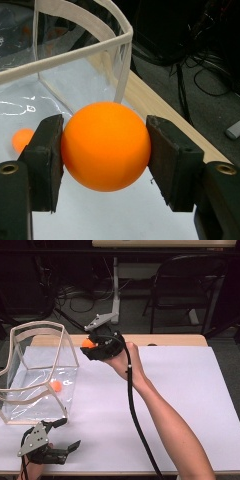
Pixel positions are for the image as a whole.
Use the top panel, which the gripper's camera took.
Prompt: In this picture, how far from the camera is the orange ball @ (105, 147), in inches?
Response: about 2.9 inches

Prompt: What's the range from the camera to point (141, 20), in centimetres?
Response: about 157.5 centimetres

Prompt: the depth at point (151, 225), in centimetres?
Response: about 31.9 centimetres

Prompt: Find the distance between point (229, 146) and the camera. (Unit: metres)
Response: about 1.328 metres

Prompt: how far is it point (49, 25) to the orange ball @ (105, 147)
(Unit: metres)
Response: about 0.315 metres

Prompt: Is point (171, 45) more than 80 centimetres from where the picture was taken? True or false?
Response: true

